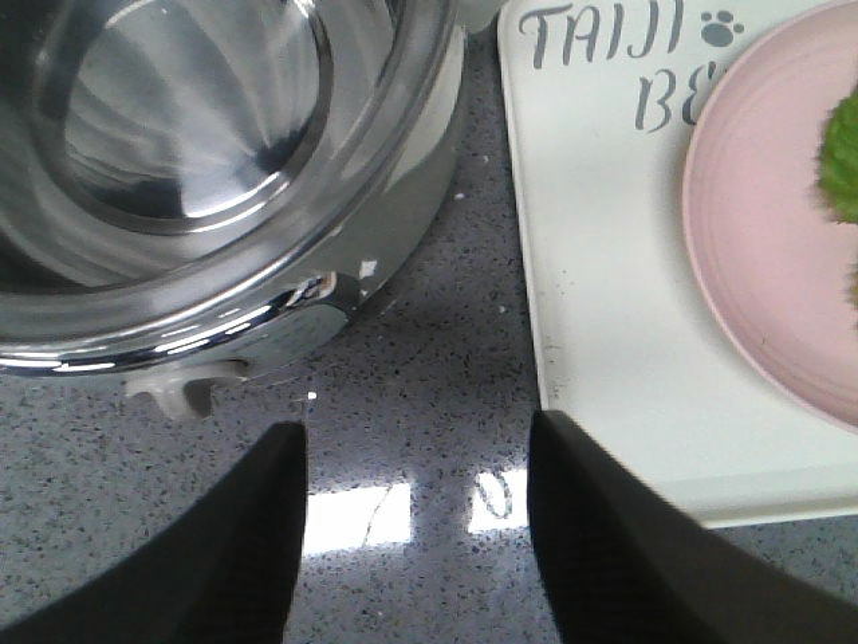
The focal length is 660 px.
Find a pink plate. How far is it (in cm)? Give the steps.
Location: (772, 262)
Endpoints: (770, 34), (770, 377)
Size in the image = 377 − 34 = 343 px
True size ≈ 16.5 cm
Distance from the camera = focal length × true size ÷ size in the image = 660 × 16.5 ÷ 343 = 31.7 cm
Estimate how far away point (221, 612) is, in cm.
6.9
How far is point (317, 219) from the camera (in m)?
0.188
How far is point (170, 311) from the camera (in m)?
0.185
